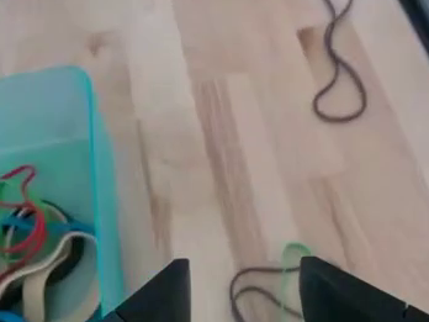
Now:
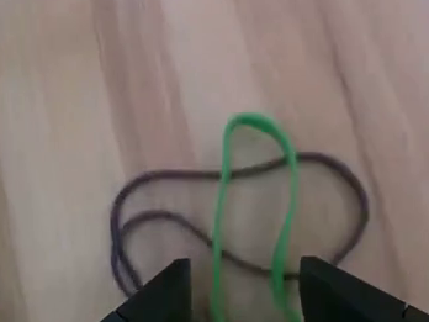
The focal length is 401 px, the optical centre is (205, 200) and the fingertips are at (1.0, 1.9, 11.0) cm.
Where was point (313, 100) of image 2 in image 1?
[324, 236]
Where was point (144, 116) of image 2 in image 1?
[244, 241]
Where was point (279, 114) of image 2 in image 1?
[308, 242]
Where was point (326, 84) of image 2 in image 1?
[330, 228]
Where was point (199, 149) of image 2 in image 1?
[270, 257]
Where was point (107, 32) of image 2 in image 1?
[224, 199]
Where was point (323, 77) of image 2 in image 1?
[328, 225]
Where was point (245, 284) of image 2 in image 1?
out of view
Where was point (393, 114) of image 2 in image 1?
[363, 244]
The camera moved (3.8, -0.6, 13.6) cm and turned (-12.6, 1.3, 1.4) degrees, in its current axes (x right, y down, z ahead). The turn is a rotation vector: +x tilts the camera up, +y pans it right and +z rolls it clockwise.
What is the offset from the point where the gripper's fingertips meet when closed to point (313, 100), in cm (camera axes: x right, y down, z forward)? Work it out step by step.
In image 1: (324, 236)
Lens distortion: small
Corrected for the turn = (324, 236) rotated by (12.6, -1.3, -1.4) degrees = (314, 145)
Disparity in y = 145 − 100 = 45 px
Pixels from centre = 145 − 200 = -55 px
Depth = (focal length × move down − pixels from centre × move ahead) ÷ disparity = (401 × (-0.6) − (-55) × 13.6) ÷ 45 = (-240.6 − (-748)) ÷ 45 = 507.4 ÷ 45 = 11.3 cm
Right of the camera = (x − centre x) × depth ÷ focal length = (313 − 205) × 11.3 ÷ 401 = 3.0 cm
Down from the camera = (y − centre y) × depth ÷ focal length = (100 − 200) × 11.3 ÷ 401 = -2.8 cm
Offset = (right, down, depth) − fingertips = (3.0, -2.8, 11.3) − (1.0, 1.9, 11.0) = (2.0, -4.7, 0.3) cm
Between the fingers? no
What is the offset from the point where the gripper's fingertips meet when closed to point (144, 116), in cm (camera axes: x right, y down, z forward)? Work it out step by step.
In image 1: (244, 241)
Lens distortion: small
Corrected for the turn = (244, 241) rotated by (12.6, -1.3, -1.4) degrees = (235, 152)
Disparity in x = 235 − 144 = 91 px
Pixels from centre = 235 − 205 = 30 px
Depth = (focal length × move right − pixels from centre × move ahead) ÷ disparity = (401 × 3.8 − 30 × 13.6) ÷ 91 = (1523.8 − 408) ÷ 91 = 1115.8 ÷ 91 = 12.3 cm
Right of the camera = (x − centre x) × depth ÷ focal length = (144 − 205) × 12.3 ÷ 401 = -1.9 cm
Down from the camera = (y − centre y) × depth ÷ focal length = (116 − 200) × 12.3 ÷ 401 = -2.6 cm
Offset = (right, down, depth) − fingertips = (-1.9, -2.6, 12.3) − (1.0, 1.9, 11.0) = (-2.9, -4.5, 1.3) cm
Between the fingers? no
